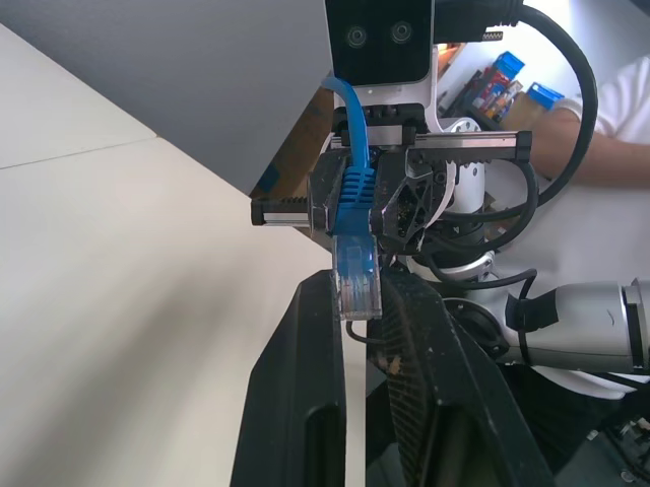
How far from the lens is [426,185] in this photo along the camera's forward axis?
0.471ft

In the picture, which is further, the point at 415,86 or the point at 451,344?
the point at 415,86

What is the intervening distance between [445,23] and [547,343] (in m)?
0.248

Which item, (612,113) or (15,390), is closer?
(15,390)

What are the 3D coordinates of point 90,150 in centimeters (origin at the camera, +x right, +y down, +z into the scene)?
(-25.5, -10.3, 43.2)

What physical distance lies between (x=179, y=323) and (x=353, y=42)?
25.3 centimetres

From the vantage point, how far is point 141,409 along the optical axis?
245mm

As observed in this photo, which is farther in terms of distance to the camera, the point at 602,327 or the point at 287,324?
the point at 602,327

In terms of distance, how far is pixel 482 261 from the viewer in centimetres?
31.0

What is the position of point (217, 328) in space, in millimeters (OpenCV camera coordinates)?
(-92, 71, 342)

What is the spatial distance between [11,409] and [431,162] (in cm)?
23.7

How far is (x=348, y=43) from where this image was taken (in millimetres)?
154

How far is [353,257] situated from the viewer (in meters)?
0.098

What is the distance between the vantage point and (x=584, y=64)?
0.160m

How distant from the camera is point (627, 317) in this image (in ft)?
0.896

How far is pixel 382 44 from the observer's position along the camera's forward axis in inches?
5.99

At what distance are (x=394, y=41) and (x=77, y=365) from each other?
0.250m

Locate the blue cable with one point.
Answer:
[350,187]
